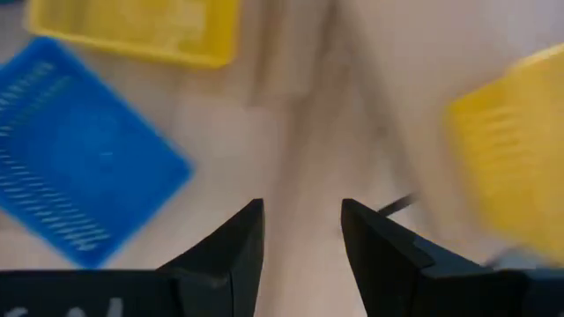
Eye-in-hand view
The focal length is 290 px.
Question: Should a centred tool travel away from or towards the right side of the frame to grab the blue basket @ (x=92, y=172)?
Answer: away from

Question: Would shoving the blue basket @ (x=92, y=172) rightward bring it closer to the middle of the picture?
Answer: yes

